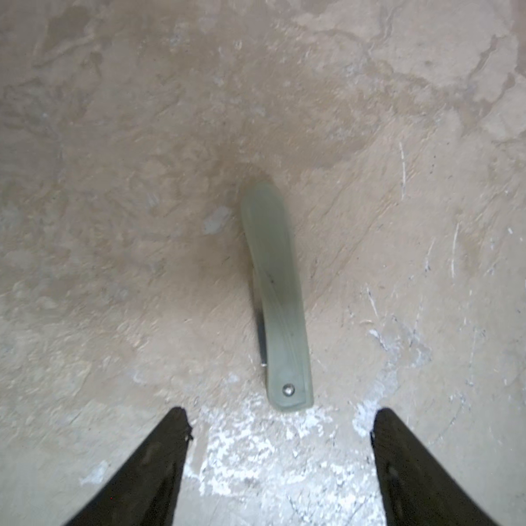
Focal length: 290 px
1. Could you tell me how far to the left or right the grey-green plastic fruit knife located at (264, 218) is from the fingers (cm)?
0.8 cm to the left
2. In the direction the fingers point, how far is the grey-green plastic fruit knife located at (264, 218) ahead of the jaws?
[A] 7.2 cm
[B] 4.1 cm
A
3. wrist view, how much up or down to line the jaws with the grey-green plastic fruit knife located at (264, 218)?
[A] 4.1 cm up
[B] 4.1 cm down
A
